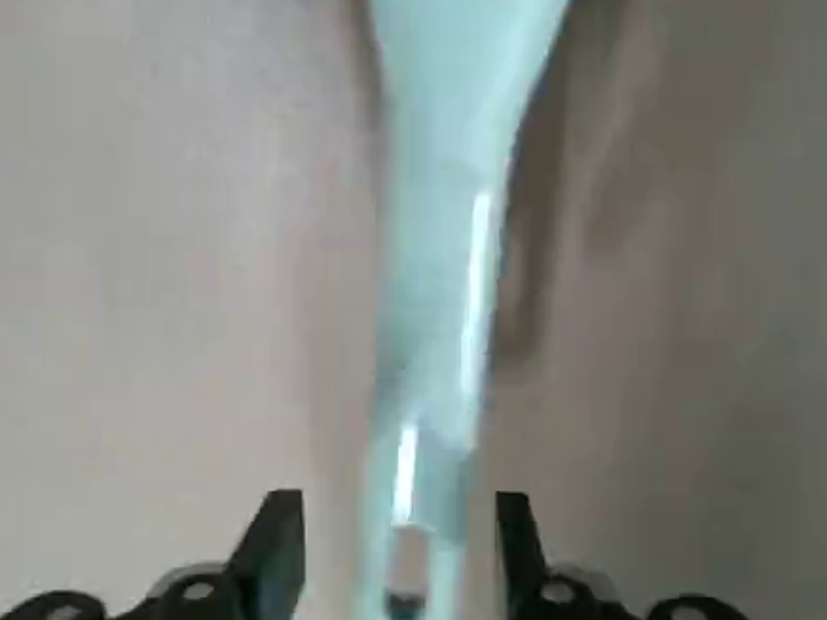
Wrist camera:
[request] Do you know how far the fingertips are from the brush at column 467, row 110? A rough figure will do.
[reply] Something like 3 in.
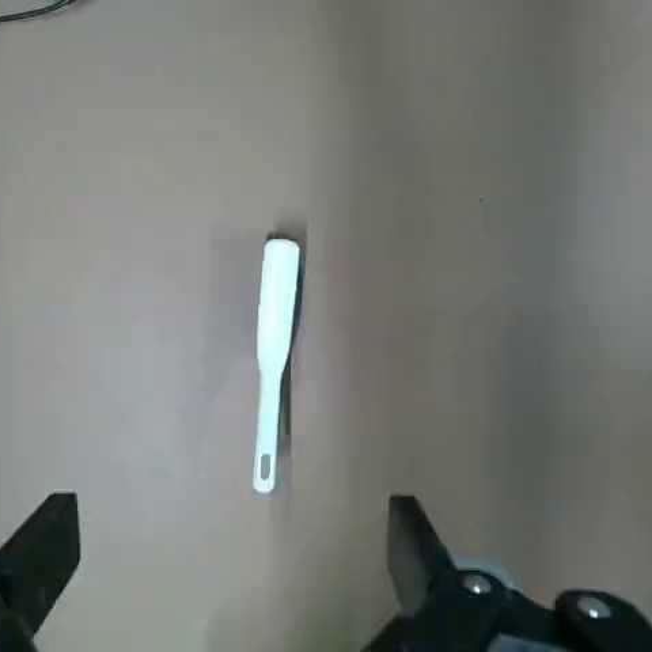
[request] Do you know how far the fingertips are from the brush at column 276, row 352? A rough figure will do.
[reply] Something like 17 in.
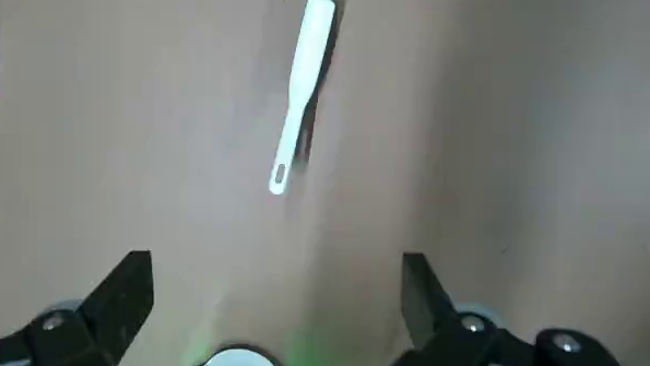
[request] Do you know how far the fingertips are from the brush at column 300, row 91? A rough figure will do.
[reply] Something like 17 in.
